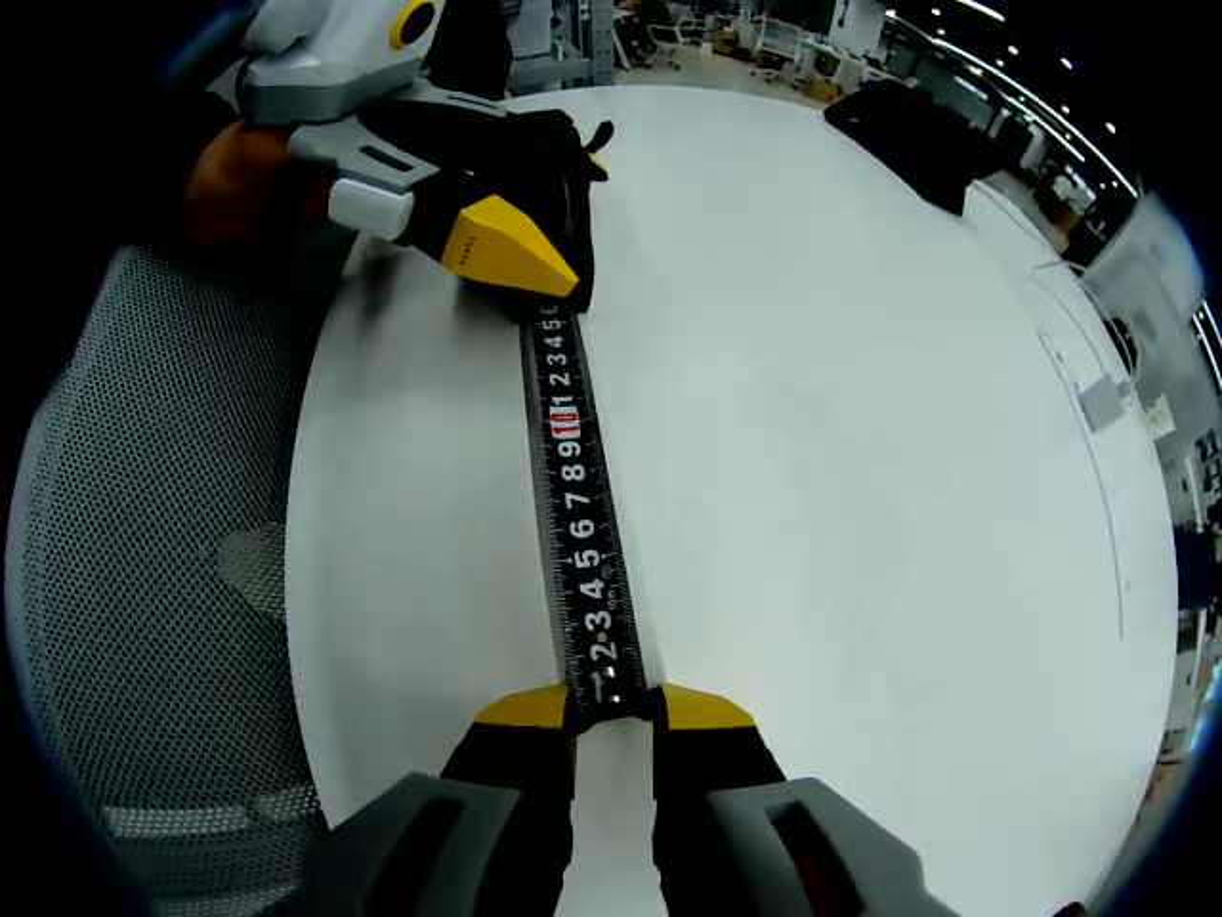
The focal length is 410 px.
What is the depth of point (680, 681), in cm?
12.5
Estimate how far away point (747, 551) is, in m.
0.139
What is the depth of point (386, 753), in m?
0.112
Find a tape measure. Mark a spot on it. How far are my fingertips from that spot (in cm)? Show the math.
Where the fingertips would meet: pixel (626, 670), depth ≈ 12.5 cm
Tape measure: pixel (579, 533), depth ≈ 12.1 cm
Ahead = object depth − fingertip depth = 12.1 − 12.5 = -0.4 cm
Right of the fingertips ≈ -1.5 cm
Down from the fingertips ≈ -4.7 cm
Straight-line distance = √(ahead² + right² + down²) = √((-0.4)² + (-1.5)² + (-4.7)²) = 4.9 cm
